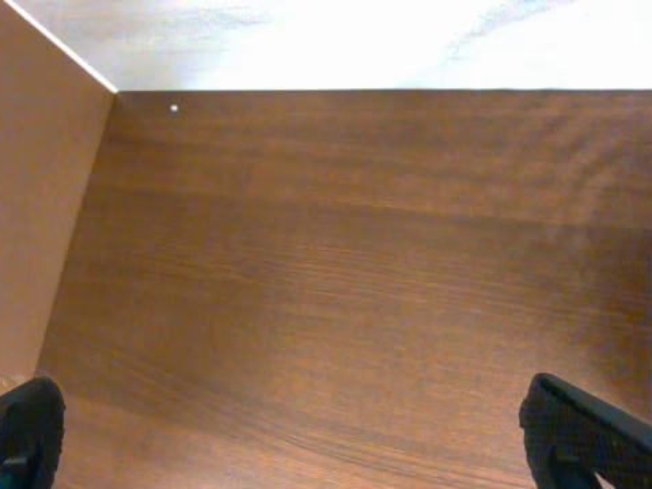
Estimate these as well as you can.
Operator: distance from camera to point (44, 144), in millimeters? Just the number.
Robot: 547
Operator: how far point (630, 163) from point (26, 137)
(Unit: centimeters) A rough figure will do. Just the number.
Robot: 68
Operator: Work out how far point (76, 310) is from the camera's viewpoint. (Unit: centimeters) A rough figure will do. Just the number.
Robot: 57
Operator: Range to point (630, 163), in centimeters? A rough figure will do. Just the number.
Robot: 45
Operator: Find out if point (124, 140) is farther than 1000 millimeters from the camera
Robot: No
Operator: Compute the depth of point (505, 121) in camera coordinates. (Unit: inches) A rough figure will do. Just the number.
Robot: 19
